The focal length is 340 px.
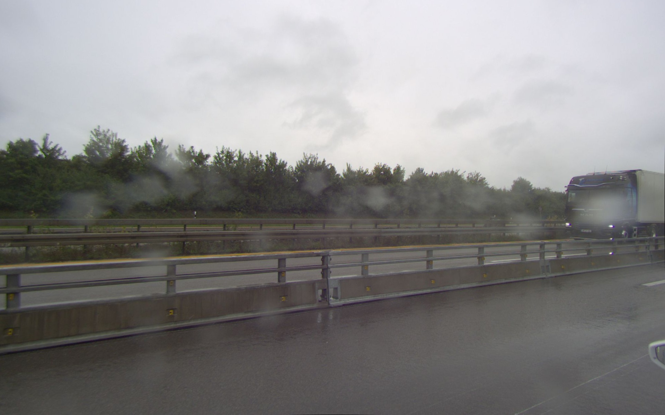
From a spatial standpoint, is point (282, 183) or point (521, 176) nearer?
point (282, 183)

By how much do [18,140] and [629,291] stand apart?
41.2 metres

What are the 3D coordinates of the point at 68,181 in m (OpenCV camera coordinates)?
(-23.47, -2.38, 30.00)

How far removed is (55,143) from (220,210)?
15.5 m

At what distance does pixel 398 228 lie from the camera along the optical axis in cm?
1568

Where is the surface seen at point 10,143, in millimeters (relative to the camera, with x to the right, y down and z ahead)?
(-27178, -5338, 28555)

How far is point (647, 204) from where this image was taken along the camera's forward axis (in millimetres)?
19976

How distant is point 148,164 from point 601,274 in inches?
1434

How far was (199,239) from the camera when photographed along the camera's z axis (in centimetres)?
1187

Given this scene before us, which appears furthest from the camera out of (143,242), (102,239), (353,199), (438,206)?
(438,206)

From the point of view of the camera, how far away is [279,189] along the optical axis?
3999 cm

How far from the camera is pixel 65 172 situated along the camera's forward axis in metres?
30.1

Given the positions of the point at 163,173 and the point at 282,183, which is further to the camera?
the point at 282,183

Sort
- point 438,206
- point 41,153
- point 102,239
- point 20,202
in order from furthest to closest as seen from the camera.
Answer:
1. point 438,206
2. point 41,153
3. point 20,202
4. point 102,239

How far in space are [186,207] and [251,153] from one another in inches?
374

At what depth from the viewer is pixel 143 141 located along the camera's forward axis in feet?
115

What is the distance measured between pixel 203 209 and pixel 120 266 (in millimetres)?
28636

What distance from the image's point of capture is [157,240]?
1137cm

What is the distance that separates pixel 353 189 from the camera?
147ft

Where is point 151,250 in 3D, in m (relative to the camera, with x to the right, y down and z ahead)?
(-5.85, 1.25, 10.89)

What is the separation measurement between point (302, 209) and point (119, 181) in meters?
19.1

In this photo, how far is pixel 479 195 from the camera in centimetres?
5812

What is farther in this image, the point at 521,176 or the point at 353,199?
the point at 521,176
